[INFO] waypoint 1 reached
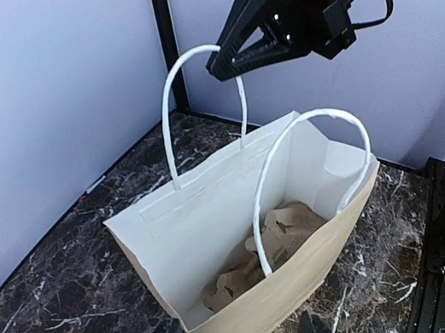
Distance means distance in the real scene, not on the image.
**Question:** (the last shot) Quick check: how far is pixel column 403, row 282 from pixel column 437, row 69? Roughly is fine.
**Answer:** 42 centimetres.

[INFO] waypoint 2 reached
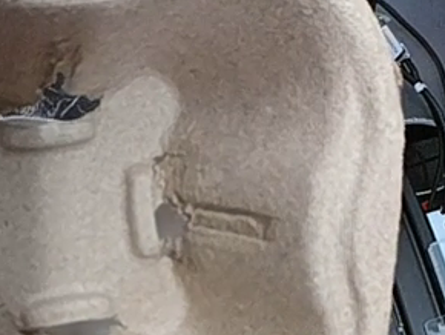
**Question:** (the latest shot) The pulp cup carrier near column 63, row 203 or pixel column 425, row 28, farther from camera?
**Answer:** Pixel column 425, row 28.

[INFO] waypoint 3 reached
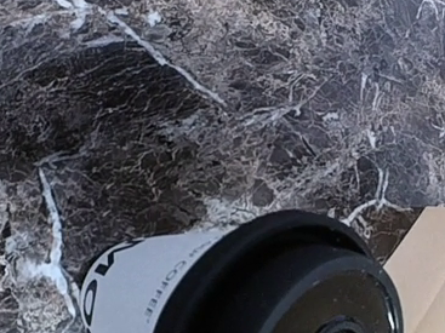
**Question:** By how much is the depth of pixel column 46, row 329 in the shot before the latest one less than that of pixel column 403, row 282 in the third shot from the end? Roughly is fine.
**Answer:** 29 centimetres.

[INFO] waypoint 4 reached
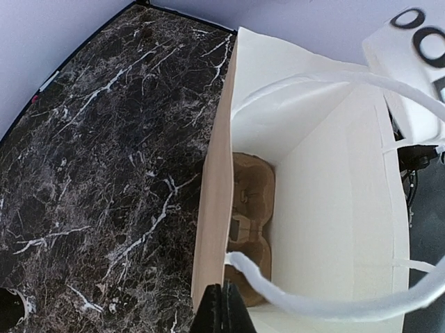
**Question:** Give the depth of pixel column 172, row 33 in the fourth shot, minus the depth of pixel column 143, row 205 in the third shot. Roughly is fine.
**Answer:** 29 centimetres.

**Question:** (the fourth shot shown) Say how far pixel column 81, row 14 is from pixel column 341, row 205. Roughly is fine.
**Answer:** 63 centimetres.

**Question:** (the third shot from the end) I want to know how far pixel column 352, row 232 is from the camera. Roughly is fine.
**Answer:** 9 centimetres.

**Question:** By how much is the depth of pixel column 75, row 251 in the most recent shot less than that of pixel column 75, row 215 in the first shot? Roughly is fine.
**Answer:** 29 centimetres.

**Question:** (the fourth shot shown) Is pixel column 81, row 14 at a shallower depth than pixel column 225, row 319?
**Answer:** Nope.

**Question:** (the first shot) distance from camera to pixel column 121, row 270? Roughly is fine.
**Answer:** 49 centimetres.

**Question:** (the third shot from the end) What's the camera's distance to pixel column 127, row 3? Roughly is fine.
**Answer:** 7 centimetres.

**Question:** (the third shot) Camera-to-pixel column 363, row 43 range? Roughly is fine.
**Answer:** 31 centimetres.

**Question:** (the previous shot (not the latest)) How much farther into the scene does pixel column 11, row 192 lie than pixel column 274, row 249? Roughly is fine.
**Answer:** 7 centimetres.

